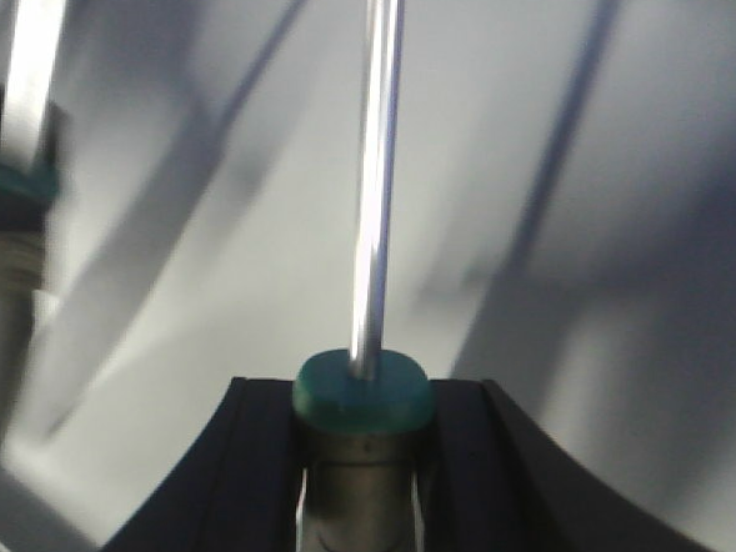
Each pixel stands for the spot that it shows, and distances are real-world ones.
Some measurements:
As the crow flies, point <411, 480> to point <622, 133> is 12.2 centimeters.
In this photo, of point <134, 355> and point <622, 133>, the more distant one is point <134, 355>.
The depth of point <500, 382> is 17.5 centimeters.
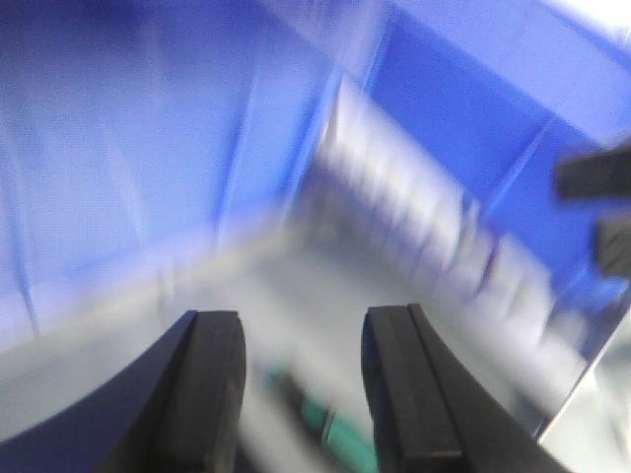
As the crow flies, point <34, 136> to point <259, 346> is 19.6 centimeters.
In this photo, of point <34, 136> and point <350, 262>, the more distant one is point <350, 262>.
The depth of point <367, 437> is 31.1 centimeters.
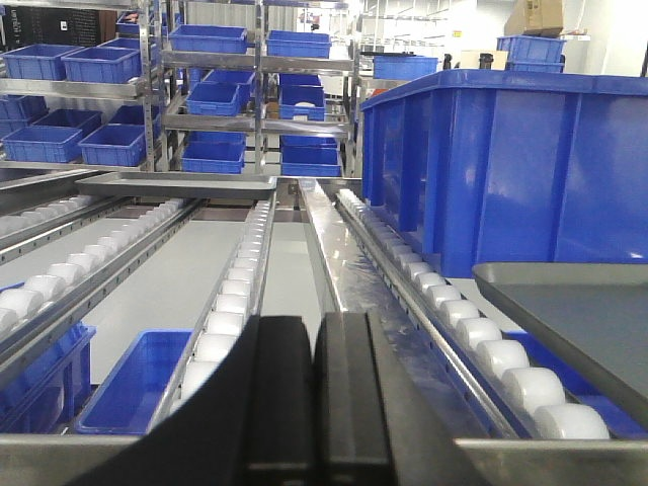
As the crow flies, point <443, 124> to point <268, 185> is 57.1 centimeters.
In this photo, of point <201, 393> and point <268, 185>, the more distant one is point <268, 185>.
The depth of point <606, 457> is 17.7 centimeters.
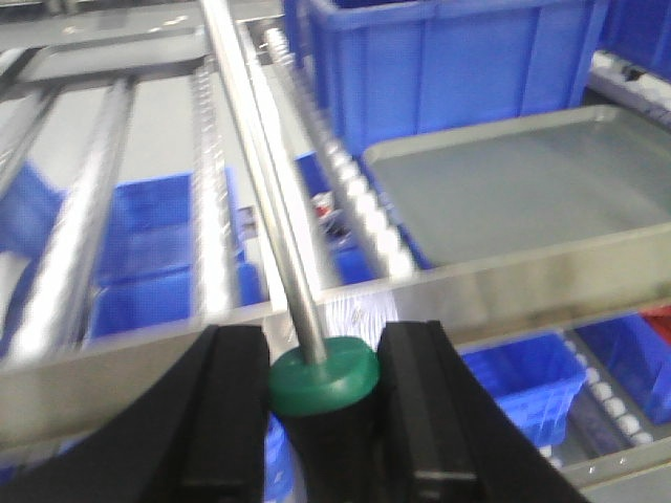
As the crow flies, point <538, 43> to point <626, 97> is 19.4 centimeters.
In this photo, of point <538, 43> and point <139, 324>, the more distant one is point <139, 324>.
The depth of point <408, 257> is 49.1 centimeters.
